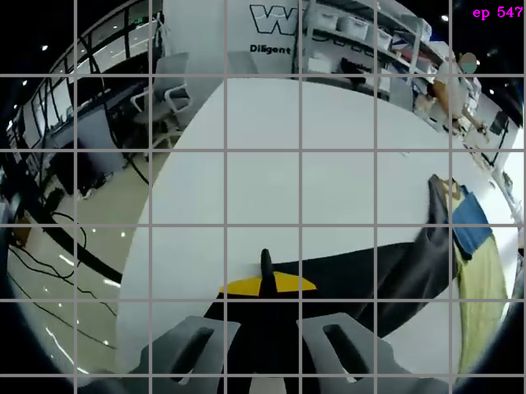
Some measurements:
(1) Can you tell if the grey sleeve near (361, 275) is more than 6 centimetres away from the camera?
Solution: Yes
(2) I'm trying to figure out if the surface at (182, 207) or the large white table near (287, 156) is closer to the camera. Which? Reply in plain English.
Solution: Between the surface at (182, 207) and the large white table near (287, 156), the lens is nearest to the surface at (182, 207).
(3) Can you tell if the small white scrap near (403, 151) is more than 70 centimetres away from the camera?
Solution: No
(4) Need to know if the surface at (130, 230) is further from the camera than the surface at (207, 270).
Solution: Yes
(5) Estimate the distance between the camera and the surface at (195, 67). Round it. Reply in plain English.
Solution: Relative to the camera, the surface at (195, 67) sits at a depth of 154 centimetres.
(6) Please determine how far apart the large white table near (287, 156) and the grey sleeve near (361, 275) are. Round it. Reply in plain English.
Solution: From the large white table near (287, 156) to the grey sleeve near (361, 275) it is 18 centimetres.
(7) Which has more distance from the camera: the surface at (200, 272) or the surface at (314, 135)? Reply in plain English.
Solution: As for the surface at (314, 135) and the surface at (200, 272), the farther away is the surface at (314, 135).
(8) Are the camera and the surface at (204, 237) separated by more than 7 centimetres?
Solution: Yes
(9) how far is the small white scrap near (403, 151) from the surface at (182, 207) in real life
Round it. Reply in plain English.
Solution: The real-world distance between the surface at (182, 207) and the small white scrap near (403, 151) is approximately 44 centimetres.
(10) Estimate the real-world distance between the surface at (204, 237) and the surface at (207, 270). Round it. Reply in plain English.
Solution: Taking depth into account, the surface at (204, 237) and the surface at (207, 270) are 3 centimetres apart.
